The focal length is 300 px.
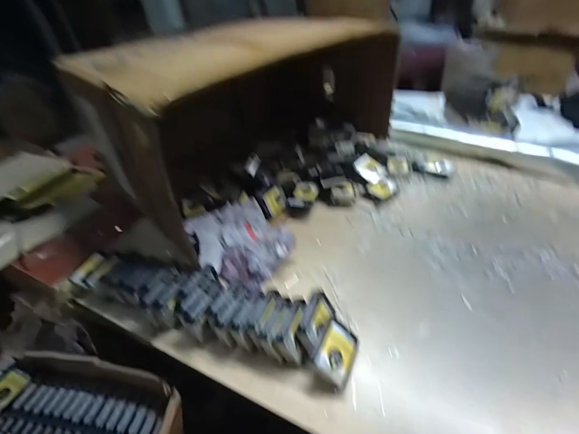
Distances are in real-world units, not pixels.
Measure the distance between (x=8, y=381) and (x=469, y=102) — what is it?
1138mm

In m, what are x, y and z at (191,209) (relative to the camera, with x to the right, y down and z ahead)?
(-0.208, -0.015, 0.647)

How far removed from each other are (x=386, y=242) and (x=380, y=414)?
29.3cm

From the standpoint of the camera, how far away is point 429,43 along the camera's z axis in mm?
1946

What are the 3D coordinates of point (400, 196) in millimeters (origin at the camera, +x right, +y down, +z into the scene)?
(251, -46, 689)

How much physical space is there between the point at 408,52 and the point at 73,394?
244.0 centimetres

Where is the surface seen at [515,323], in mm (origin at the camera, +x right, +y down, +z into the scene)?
(319, 149, 428)

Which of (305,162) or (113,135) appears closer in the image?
(113,135)

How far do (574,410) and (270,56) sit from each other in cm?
69.6

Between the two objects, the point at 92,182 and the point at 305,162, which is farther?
the point at 92,182

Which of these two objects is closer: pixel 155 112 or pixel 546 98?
pixel 155 112

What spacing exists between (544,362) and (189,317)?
47.2 cm

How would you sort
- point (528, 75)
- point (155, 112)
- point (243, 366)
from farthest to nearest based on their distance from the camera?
point (528, 75) → point (243, 366) → point (155, 112)

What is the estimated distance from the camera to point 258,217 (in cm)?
62.4

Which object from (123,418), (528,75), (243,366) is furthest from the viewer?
(528,75)

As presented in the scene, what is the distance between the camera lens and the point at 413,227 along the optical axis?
604 millimetres

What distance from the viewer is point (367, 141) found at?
80.2cm

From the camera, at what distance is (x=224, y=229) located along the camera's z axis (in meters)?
0.600

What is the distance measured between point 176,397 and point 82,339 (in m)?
0.450

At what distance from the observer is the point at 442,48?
1.879 m

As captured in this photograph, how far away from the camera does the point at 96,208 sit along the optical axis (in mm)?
779

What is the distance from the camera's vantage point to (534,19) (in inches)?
60.88

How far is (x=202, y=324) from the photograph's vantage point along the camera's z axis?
0.440m
